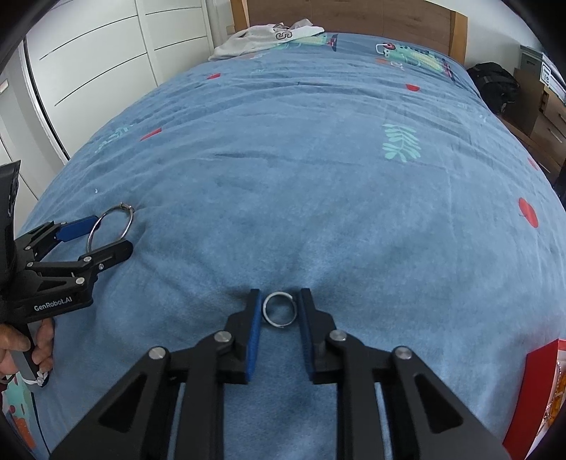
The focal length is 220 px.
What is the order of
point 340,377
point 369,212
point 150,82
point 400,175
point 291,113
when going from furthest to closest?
point 150,82, point 291,113, point 400,175, point 369,212, point 340,377

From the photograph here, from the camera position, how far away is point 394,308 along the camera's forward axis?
0.331ft

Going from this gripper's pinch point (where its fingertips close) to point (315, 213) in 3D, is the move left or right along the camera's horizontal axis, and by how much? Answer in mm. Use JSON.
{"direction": "right", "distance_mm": 22}

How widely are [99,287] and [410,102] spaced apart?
0.492 metres

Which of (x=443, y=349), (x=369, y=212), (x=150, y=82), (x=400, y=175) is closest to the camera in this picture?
(x=443, y=349)

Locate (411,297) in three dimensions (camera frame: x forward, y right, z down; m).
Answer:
(0.103, 0.074, 0.033)

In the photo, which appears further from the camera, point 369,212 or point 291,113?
point 291,113

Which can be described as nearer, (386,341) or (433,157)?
(386,341)

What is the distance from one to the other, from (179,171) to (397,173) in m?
0.203

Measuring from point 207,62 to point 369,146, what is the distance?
111.7 cm

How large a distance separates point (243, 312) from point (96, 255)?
0.118 metres

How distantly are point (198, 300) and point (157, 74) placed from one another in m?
1.450

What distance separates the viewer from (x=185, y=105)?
0.324 m

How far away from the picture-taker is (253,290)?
11.3 centimetres

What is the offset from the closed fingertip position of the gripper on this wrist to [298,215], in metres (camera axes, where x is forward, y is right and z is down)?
(0.013, 0.011, -0.051)

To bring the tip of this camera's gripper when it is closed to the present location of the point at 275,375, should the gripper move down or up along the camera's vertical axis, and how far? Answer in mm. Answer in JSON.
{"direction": "down", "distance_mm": 29}

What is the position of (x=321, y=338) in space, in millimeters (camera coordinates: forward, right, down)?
(77, 16, 39)

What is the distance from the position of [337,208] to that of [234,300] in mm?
89

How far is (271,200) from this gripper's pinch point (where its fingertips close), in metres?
0.067

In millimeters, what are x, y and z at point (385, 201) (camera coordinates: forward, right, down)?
(145, 77, -27)

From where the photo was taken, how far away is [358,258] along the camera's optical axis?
120mm

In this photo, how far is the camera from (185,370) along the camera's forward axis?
6.1cm

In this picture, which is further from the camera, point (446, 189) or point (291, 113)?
point (291, 113)

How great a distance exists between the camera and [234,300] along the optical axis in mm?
114

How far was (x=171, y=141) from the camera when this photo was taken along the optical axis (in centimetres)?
23.7

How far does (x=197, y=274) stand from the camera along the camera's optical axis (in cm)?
12.4

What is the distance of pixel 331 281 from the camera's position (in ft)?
0.375
